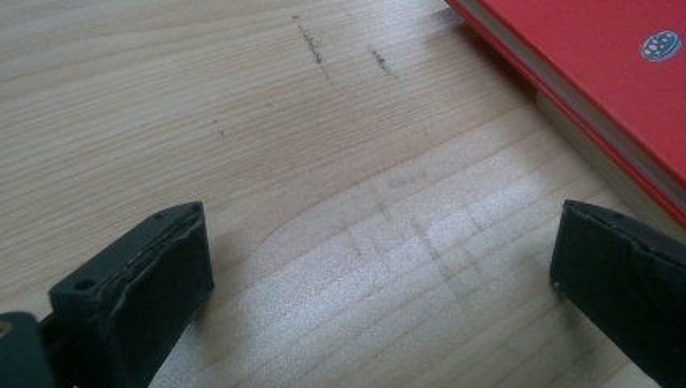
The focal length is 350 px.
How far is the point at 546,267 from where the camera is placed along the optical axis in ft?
0.32

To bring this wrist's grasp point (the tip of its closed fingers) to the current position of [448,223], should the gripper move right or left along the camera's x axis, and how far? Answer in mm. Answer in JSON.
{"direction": "right", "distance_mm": 21}

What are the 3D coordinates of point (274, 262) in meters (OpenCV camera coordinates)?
(-0.019, 0.019, 0.098)

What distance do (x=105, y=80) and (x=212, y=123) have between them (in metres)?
0.05

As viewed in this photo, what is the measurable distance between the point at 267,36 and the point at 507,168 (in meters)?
0.10

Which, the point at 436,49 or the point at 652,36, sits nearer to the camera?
the point at 652,36

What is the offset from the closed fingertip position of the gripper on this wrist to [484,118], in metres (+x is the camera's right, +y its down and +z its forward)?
(0.038, -0.032, 0.007)

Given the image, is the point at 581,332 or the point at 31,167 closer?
the point at 581,332

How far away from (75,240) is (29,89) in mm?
67

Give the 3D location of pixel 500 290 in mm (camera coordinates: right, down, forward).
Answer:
(43, 26, 94)

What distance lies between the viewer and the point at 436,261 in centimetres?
9.8

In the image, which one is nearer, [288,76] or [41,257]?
[41,257]

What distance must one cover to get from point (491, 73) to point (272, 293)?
0.11 m

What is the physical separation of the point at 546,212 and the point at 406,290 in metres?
0.05

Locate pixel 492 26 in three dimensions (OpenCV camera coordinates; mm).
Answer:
(51, -56, 117)

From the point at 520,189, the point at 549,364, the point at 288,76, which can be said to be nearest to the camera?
the point at 549,364

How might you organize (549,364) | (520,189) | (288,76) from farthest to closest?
(288,76)
(520,189)
(549,364)

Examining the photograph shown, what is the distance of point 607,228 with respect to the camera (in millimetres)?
67

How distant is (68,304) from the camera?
0.169 ft

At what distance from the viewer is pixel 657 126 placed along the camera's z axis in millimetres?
91

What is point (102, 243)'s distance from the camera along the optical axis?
101 mm

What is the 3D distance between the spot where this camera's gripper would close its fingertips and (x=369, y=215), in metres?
0.009

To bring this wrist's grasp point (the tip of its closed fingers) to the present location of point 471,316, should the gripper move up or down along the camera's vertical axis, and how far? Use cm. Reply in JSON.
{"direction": "down", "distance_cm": 2.6}

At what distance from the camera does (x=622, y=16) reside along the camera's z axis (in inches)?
4.21

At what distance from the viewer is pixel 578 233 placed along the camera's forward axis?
0.07 m

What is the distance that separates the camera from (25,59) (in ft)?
0.44

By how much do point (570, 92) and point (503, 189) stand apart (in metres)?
0.03
